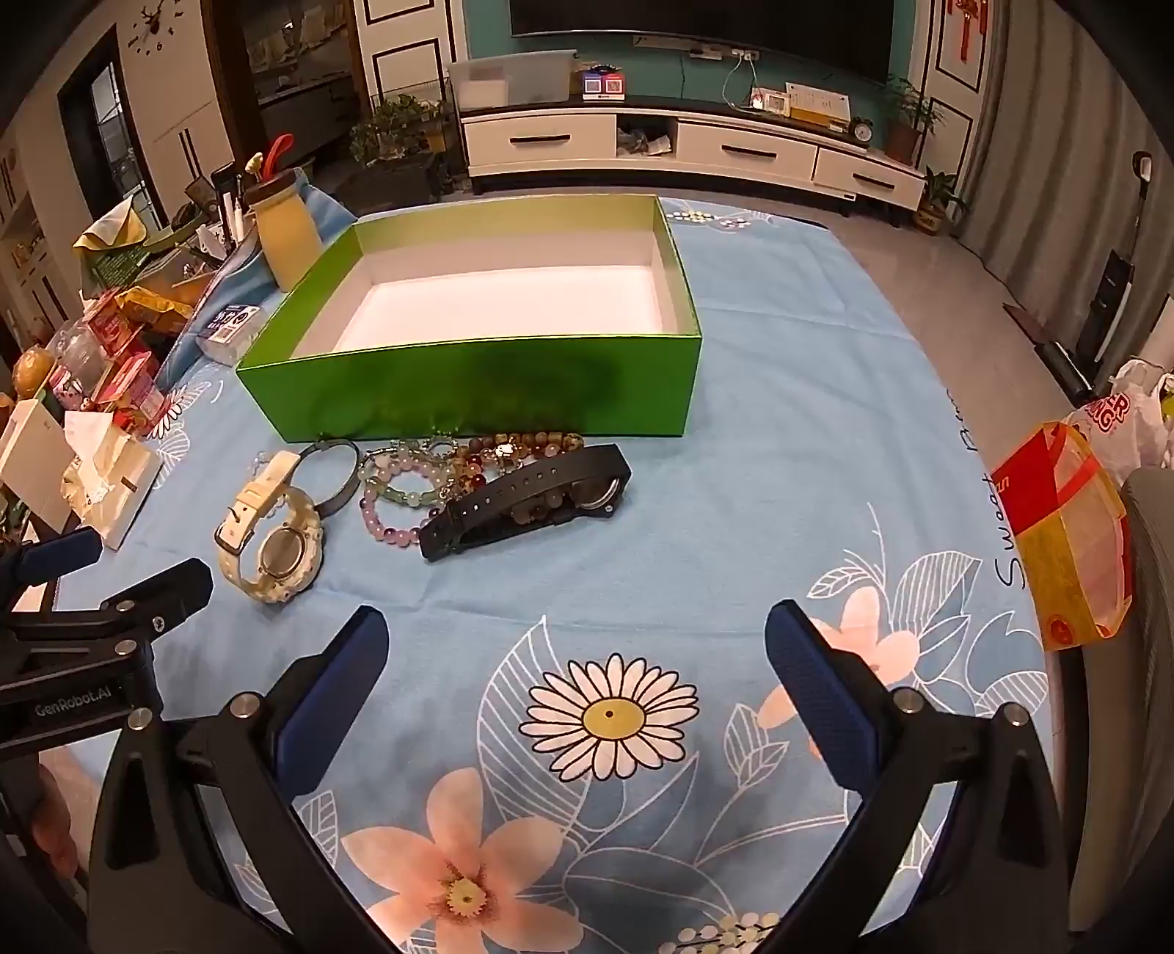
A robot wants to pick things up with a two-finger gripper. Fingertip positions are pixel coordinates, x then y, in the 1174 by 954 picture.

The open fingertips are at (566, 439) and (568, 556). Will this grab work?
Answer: No

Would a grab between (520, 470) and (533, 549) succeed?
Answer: Yes

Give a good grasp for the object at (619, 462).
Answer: [[514, 465], [522, 562]]

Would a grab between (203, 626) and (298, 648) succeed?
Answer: No

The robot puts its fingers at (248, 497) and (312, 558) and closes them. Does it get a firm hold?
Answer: Yes

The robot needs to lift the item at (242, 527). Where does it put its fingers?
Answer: [[224, 590], [328, 473]]

